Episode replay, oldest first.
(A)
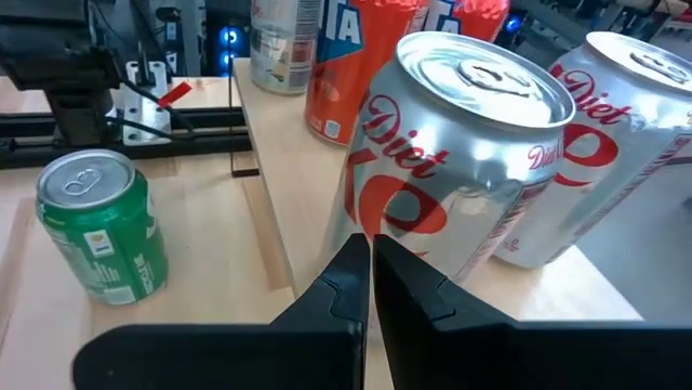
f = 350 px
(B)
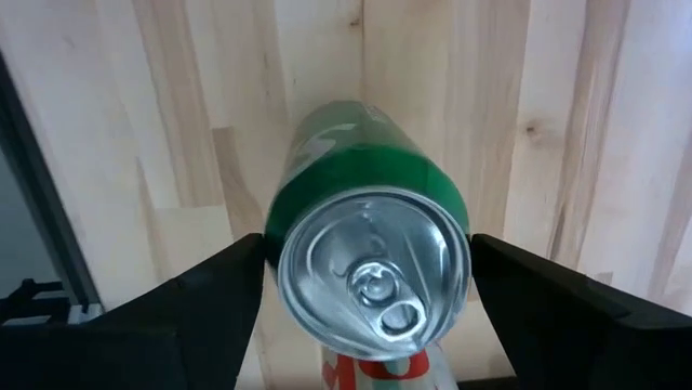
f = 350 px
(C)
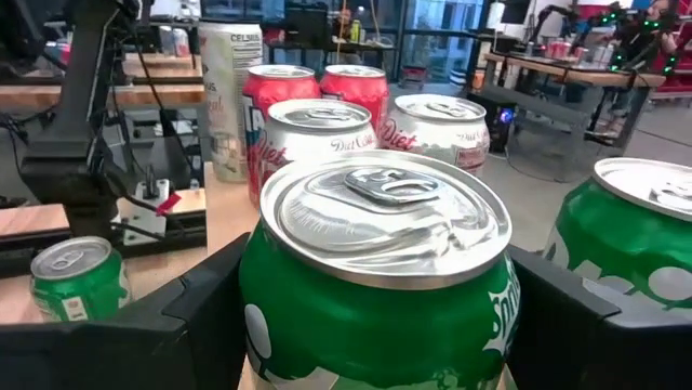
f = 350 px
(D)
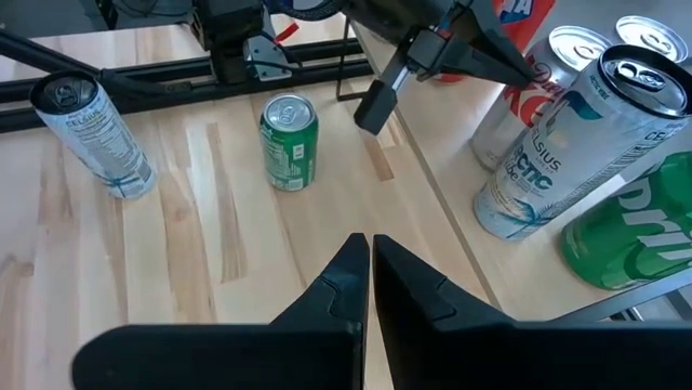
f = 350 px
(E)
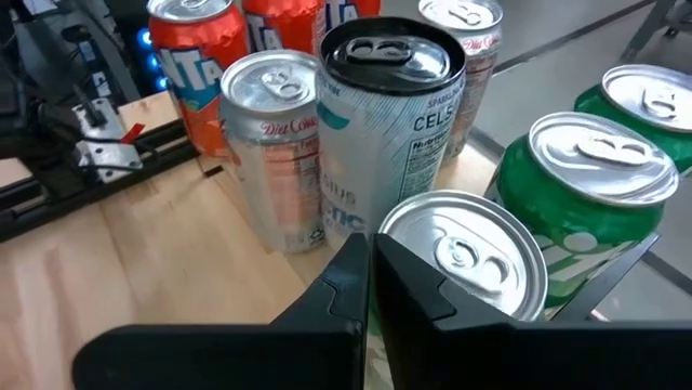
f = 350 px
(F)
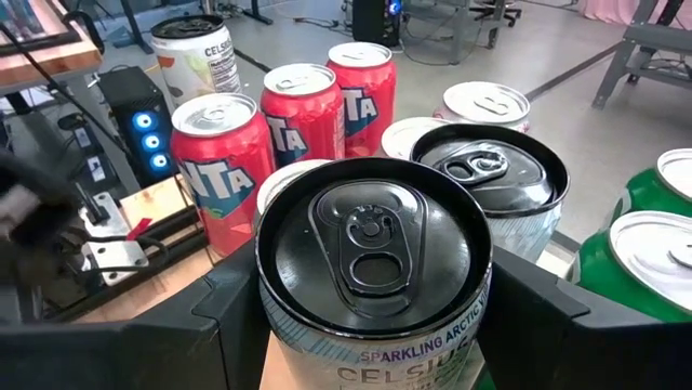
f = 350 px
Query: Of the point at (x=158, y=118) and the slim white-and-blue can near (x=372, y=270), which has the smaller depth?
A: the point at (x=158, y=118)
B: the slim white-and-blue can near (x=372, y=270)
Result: B
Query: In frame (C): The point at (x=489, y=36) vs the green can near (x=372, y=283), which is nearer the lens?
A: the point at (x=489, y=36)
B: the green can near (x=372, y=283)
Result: B
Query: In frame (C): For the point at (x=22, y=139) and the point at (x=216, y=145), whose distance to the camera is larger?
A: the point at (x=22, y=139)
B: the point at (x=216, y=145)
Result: A
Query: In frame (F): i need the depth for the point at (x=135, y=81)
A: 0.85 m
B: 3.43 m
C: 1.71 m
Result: C
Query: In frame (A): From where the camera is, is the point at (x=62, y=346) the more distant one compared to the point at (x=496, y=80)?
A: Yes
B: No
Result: A
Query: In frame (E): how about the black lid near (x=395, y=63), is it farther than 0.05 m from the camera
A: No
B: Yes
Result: B
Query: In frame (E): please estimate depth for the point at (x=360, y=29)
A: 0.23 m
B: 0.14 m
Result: B
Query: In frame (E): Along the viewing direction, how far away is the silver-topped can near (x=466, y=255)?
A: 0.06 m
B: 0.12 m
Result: B
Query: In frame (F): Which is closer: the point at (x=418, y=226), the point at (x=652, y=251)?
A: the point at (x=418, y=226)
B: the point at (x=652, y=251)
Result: A
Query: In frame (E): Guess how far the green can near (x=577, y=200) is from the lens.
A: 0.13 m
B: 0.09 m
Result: A
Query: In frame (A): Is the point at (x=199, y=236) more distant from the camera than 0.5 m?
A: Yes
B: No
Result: B
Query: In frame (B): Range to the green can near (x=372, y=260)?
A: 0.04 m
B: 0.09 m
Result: B
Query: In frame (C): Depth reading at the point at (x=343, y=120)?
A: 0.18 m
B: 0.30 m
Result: A
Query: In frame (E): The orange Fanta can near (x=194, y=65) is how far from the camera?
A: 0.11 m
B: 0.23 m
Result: B
